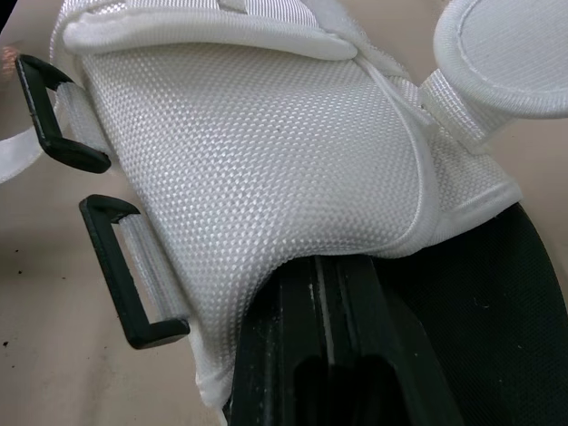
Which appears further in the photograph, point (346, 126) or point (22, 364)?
point (22, 364)

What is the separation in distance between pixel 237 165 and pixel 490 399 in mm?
80

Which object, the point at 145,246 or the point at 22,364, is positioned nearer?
the point at 145,246

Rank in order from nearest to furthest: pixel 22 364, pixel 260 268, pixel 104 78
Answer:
pixel 260 268 → pixel 104 78 → pixel 22 364

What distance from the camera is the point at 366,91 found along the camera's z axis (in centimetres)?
9.1

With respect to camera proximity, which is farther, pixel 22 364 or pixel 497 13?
pixel 22 364

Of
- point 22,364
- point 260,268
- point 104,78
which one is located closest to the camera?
point 260,268

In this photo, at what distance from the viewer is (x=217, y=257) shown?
0.068 metres

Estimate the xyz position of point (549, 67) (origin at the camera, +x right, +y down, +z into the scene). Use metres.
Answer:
(0.057, -0.031, 0.075)

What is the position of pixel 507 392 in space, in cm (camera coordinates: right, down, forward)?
(5.3, 4.2, 8.3)

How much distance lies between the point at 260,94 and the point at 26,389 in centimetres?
11.0

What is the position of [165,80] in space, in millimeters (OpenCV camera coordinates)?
(-27, -30, 81)

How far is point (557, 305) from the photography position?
0.092 m

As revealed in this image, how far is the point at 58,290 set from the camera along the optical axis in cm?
12.3

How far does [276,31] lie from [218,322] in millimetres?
68

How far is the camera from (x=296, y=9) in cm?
9.4

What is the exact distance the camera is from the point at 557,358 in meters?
0.085

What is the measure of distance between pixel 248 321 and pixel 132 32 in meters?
0.068

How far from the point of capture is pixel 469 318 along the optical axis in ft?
0.310

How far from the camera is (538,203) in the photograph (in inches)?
4.25

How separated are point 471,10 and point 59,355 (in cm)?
15.0

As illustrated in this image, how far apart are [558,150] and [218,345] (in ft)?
0.408

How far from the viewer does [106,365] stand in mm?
106
